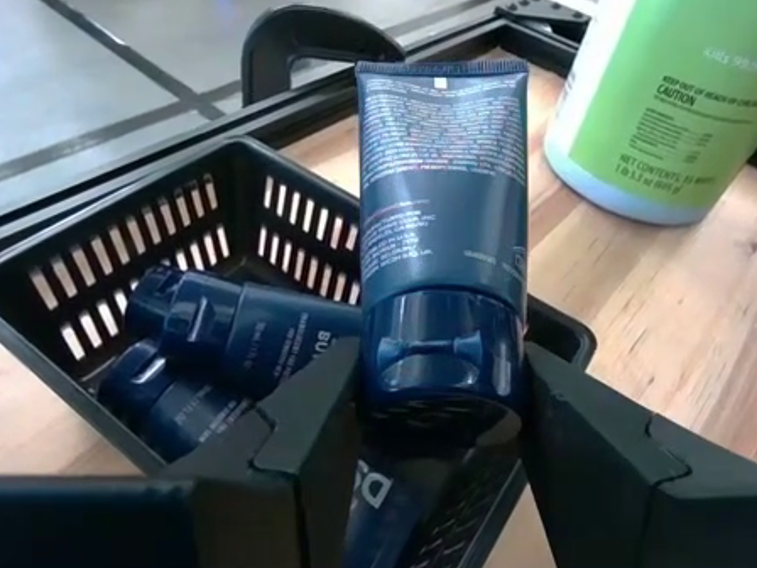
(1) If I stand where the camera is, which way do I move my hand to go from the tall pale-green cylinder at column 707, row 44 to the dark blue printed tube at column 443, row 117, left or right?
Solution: left
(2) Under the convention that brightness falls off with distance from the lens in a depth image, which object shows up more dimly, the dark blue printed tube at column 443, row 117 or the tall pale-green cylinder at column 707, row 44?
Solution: the tall pale-green cylinder
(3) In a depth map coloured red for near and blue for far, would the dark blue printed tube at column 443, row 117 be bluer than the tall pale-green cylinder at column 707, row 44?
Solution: no
